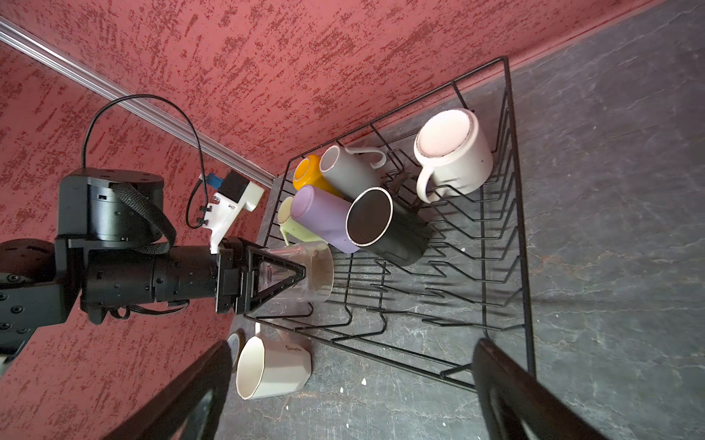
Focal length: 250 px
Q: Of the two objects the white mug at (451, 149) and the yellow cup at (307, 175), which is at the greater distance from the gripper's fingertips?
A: the yellow cup
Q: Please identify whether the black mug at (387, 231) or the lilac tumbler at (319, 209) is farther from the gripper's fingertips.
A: the lilac tumbler
